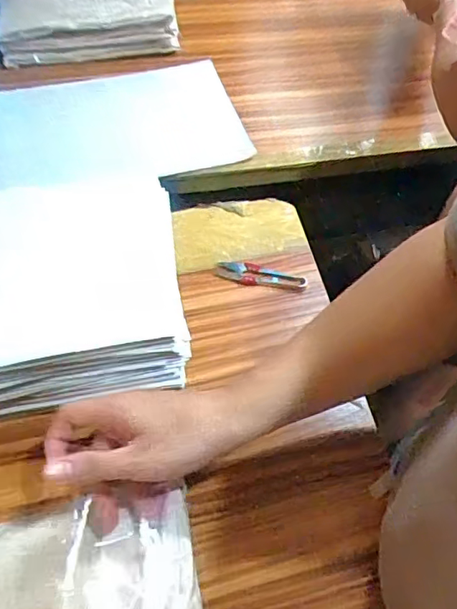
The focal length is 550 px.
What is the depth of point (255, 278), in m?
0.612
